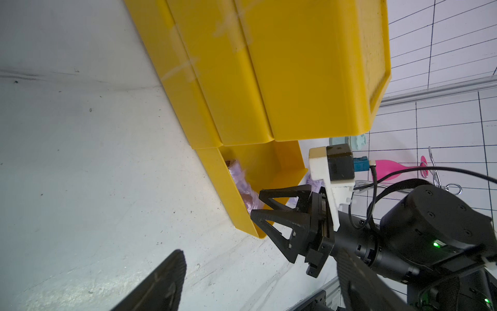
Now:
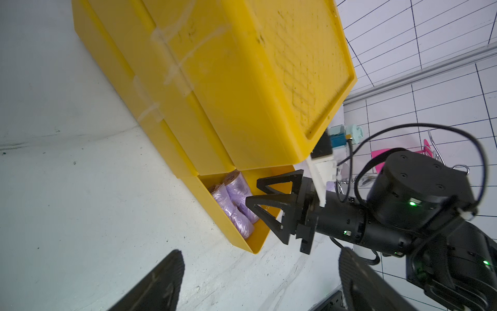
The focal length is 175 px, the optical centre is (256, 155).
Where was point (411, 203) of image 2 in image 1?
moved
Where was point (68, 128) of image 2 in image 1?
[88, 71]
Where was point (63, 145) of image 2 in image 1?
[81, 88]
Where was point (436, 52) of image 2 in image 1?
[444, 75]
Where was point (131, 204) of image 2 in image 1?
[144, 167]
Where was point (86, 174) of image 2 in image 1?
[102, 124]
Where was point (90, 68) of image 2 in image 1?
[119, 12]
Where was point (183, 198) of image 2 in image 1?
[195, 171]
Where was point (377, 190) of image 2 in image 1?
moved
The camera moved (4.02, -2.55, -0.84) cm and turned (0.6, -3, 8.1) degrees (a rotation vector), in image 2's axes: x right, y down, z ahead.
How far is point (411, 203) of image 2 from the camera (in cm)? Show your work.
Match in image 1: it moved, so can't triangulate
Depth ≈ 15.9 cm
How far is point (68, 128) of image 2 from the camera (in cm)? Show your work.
Match in image 1: (88, 71)
Lens distortion: small
Corrected for the turn = (88, 71) rotated by (-0.6, 3, -8.1) degrees = (96, 100)
Disparity in x = 96 - 68 = 28 px
Pixels from centre = 96 - 256 = -160 px
Depth = (focal length * move right - pixels from centre * move ahead) / disparity = (175 * 4.02 - (-160) * (-0.84)) / 28 = (703.5 - 134.4) / 28 = 569.1 / 28 = 20.3 cm
